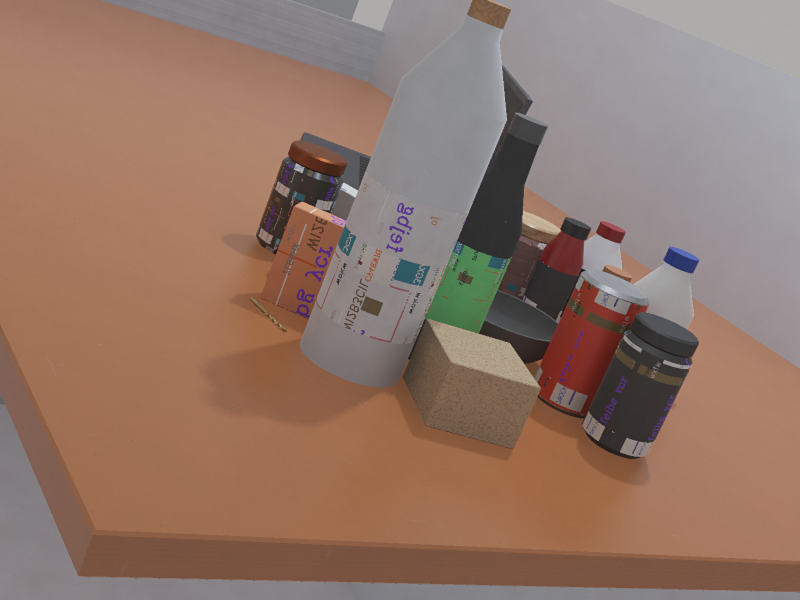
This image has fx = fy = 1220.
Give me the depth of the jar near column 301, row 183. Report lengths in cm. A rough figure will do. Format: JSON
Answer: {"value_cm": 118}
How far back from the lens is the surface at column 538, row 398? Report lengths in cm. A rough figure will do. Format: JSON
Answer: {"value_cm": 110}
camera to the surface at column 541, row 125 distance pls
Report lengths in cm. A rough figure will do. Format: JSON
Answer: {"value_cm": 101}
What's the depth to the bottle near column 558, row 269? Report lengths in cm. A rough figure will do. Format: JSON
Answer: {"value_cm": 127}
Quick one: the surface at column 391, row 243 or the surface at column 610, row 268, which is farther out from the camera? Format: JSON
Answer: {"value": "surface at column 610, row 268"}
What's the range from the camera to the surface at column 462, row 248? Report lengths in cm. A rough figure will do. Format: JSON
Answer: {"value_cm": 103}
